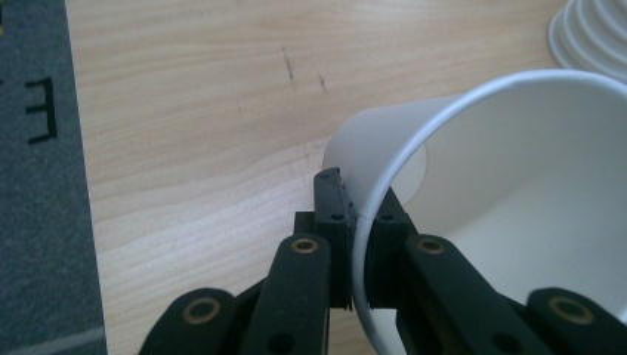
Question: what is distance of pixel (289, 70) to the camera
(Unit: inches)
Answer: 9

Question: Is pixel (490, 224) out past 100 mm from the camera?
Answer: yes

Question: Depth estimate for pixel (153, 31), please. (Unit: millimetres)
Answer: 244

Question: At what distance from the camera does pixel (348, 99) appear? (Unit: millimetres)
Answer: 234

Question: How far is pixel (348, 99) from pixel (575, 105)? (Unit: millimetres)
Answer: 152

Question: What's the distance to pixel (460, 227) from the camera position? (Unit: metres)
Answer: 0.18

